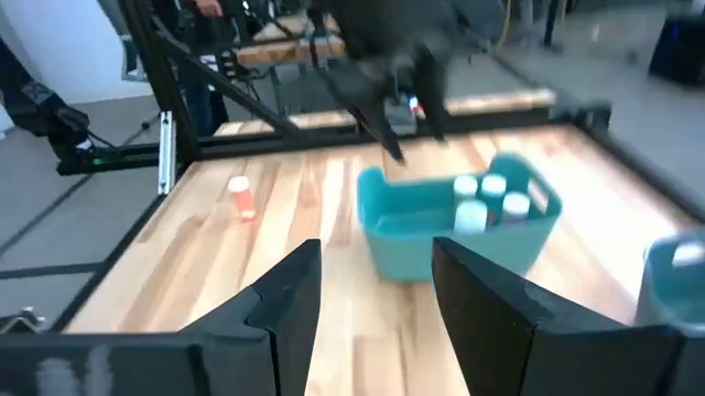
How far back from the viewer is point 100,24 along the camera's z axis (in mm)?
3324

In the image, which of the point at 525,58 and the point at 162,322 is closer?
the point at 162,322

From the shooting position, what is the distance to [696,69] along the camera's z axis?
2.44 m

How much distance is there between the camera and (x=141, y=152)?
73.0cm

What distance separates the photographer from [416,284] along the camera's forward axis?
38.2 cm

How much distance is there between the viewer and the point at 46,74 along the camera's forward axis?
3626 millimetres

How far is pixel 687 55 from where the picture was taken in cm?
248.7

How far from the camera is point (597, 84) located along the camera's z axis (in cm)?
281.3

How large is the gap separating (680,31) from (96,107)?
5.25 m

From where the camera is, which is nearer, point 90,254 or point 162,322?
point 162,322

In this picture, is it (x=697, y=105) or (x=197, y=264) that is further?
(x=697, y=105)

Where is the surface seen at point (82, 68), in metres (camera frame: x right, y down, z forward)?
(-2.705, -1.276, 3.570)

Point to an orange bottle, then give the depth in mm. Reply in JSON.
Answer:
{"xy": [240, 197], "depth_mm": 499}

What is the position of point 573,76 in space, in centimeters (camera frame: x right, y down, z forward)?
(189.8, -101.3, 302.0)

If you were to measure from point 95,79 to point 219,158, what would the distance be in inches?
154.36

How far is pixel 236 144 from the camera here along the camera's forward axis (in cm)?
71.2

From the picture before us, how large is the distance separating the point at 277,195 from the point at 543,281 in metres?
0.39

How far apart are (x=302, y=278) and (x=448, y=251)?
44 millimetres
